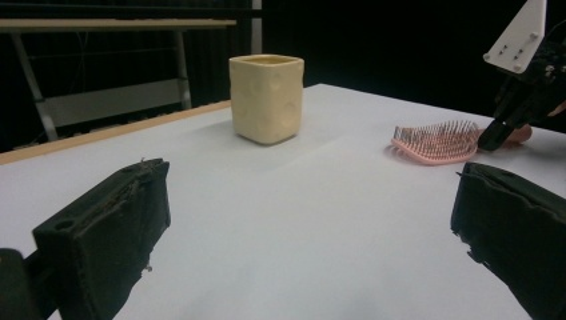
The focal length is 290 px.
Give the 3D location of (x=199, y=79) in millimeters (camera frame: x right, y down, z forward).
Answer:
(-677, -659, 2350)

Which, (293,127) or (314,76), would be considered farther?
(314,76)

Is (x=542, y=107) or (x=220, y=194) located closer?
(x=220, y=194)

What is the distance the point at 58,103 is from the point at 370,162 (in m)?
1.652

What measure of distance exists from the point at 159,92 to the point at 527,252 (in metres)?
1.921

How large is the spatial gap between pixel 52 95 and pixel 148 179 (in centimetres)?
203.9

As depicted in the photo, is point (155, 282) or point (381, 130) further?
point (381, 130)

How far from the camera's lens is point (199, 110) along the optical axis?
23.65 inches

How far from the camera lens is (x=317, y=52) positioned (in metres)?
1.444

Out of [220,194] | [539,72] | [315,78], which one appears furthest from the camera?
[315,78]

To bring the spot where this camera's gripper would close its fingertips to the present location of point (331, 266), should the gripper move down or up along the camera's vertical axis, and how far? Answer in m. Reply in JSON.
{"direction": "down", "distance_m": 0.072}

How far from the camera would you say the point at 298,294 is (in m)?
0.194

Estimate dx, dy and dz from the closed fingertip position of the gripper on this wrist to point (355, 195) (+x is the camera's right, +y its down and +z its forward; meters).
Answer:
(0.066, 0.029, 0.188)

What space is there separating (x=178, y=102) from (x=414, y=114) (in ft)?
5.331

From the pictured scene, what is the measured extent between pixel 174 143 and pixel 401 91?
3.571 feet

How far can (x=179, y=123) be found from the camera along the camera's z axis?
18.83 inches

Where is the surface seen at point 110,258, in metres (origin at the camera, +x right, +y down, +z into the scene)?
(-0.038, 0.022, 0.063)

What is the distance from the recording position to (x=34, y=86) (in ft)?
4.332

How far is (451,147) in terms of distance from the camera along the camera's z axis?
0.391 m

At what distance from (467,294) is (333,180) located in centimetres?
16.4

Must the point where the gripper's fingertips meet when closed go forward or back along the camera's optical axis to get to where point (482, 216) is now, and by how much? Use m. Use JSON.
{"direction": "back", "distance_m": 0.036}

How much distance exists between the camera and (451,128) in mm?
431

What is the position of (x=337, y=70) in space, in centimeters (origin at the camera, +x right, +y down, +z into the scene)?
(26.2, -43.9, 140.3)

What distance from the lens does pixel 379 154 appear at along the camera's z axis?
1.289ft

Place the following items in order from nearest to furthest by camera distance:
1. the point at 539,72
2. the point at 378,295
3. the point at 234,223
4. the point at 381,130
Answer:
the point at 378,295 < the point at 234,223 < the point at 539,72 < the point at 381,130

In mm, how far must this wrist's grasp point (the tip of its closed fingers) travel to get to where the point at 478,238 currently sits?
58

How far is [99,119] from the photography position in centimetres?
167.2
